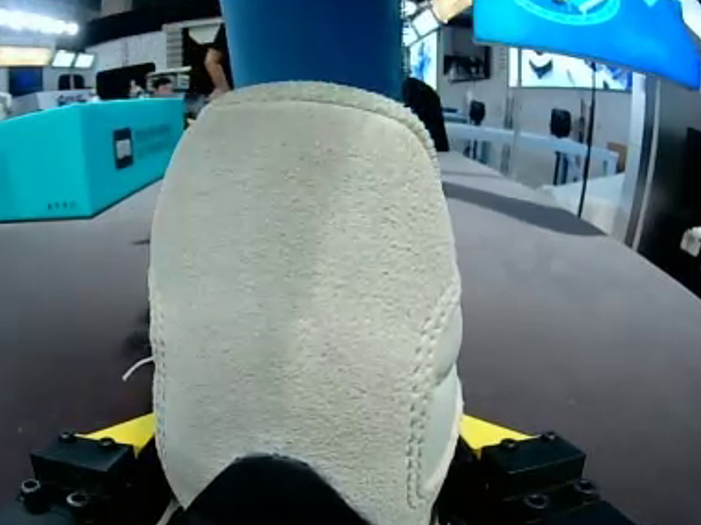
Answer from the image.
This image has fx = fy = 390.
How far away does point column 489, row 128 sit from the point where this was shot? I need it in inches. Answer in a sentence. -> The z-distance from the camera to point column 489, row 128 is 91.7 inches.
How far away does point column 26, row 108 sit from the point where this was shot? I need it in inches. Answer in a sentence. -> The z-distance from the camera to point column 26, row 108 is 155.9 inches.
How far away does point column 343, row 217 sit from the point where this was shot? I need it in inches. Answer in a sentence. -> The z-distance from the camera to point column 343, row 217 is 2.6 inches.
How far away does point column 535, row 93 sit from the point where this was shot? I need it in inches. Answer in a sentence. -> The z-distance from the camera to point column 535, row 93 is 148.8 inches.
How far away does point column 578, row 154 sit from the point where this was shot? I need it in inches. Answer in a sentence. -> The z-distance from the camera to point column 578, row 154 is 86.9 inches.
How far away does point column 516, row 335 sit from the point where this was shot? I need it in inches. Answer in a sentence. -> The z-distance from the camera to point column 516, row 335 is 8.5 inches.
